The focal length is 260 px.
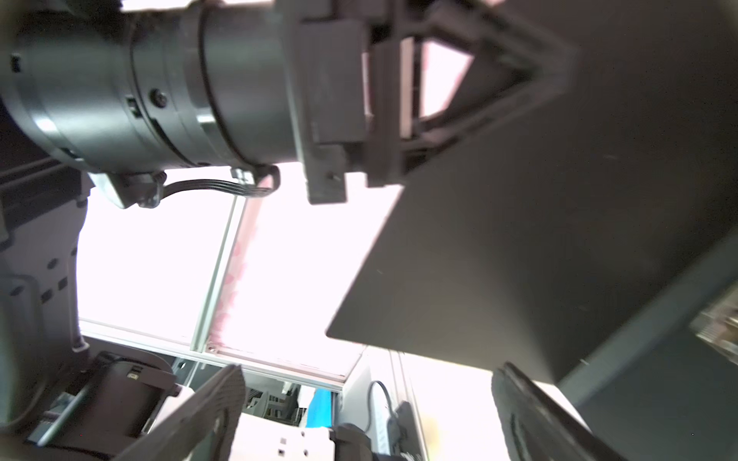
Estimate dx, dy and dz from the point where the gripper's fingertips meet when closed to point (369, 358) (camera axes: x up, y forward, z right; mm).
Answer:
(-239, 531, 9)

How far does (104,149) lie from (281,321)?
60.3cm

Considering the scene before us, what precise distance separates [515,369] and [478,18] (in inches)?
4.28

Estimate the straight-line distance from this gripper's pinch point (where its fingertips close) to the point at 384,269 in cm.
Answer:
6.8

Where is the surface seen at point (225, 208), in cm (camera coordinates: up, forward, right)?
(3.8, 48.2, -26.4)

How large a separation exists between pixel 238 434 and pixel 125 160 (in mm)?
286

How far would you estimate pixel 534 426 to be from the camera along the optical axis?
0.07 m

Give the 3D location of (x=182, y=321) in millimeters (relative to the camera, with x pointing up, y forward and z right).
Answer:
(-200, 607, -433)

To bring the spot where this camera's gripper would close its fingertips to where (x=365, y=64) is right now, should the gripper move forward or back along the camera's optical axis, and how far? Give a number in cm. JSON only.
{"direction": "back", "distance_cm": 1.9}

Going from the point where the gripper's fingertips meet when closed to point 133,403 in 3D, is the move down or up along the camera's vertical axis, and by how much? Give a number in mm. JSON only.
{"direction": "down", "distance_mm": 97}

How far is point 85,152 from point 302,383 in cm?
72.0

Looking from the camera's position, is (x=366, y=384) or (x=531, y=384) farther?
(x=366, y=384)

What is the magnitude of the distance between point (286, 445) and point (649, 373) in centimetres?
34.1

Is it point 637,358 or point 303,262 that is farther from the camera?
point 303,262

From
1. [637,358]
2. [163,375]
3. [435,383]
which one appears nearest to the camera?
[637,358]

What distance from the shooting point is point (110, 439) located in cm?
21.3

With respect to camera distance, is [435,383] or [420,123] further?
[435,383]

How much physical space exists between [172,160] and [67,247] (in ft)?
0.45

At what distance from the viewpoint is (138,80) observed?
8.5 centimetres

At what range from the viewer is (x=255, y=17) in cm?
8.4

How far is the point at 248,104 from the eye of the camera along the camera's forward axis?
0.287ft

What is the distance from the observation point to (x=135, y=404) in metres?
0.24

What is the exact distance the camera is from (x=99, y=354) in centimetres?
24.7

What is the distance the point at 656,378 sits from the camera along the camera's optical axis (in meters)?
0.19

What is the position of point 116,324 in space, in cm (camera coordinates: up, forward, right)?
(-20.2, 59.3, -57.5)

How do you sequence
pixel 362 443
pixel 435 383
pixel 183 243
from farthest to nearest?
1. pixel 183 243
2. pixel 435 383
3. pixel 362 443

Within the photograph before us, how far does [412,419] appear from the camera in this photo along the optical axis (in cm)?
41.0
